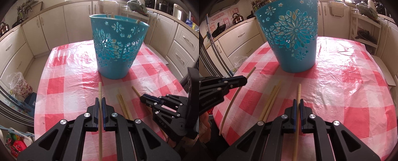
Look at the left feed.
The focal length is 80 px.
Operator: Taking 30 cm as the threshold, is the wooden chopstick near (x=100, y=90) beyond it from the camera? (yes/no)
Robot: No.
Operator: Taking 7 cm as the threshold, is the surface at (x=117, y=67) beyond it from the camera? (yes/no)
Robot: Yes.
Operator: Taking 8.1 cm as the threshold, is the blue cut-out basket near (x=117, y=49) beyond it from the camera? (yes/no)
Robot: Yes.
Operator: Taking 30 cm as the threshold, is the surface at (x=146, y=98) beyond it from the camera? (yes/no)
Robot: No.
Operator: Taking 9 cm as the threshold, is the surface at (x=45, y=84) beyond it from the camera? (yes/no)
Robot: Yes.
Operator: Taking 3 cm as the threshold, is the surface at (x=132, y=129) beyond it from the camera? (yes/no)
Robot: Yes.
